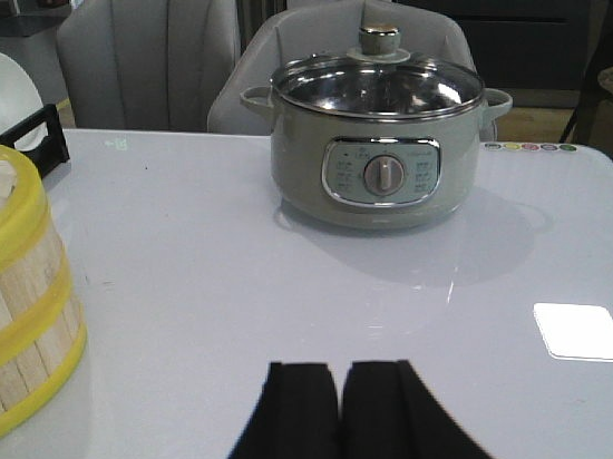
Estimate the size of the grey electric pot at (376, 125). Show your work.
Physical size ~ 25.7 cm
Edges: (272, 76), (470, 188)
Size in the image = sqrt((470 - 272)**2 + (188 - 76)**2) = 227 px
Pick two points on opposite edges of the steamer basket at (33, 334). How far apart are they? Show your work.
Physical size ~ 18.0 cm
Edges: (33, 166), (33, 413)
Size in the image = 413 - 166 = 247 px
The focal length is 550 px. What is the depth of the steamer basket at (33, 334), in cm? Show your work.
Depth = focal length * physical size / size in the image = 550 * 18.0 / 247 = 40.1 cm
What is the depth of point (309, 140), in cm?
56.1
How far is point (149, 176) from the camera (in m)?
0.73
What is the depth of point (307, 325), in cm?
48.4
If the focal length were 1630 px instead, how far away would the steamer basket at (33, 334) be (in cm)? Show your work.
Depth = focal length * physical size / size in the image = 1630 * 18.0 / 247 = 118.8 cm
